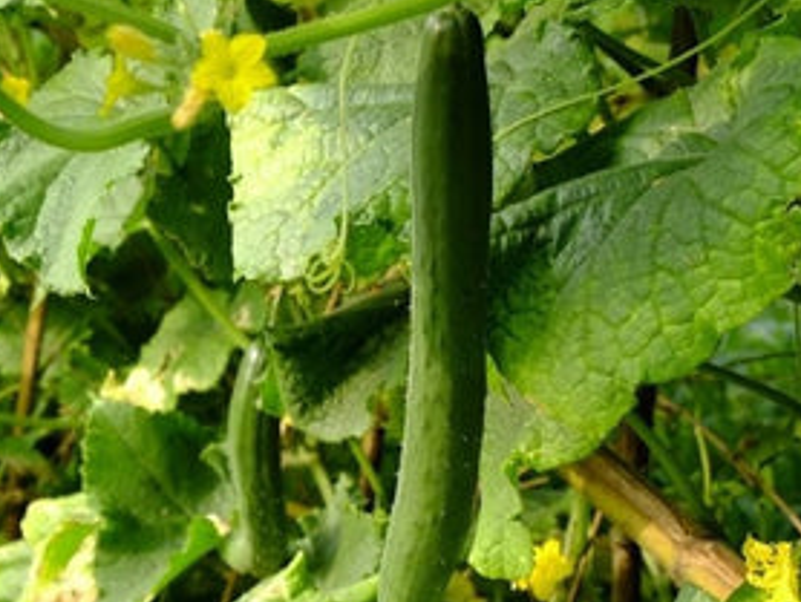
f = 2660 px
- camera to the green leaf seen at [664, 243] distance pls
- 978 mm.
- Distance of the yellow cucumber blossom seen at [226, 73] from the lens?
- 1030 mm.
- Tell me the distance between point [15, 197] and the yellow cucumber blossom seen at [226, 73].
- 207 mm.
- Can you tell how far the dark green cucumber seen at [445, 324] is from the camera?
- 983 mm.
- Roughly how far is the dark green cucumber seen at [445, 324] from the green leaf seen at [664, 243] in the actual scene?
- 86 mm.
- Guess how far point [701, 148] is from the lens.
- 1009 mm.
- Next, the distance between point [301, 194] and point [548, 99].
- 106 mm.
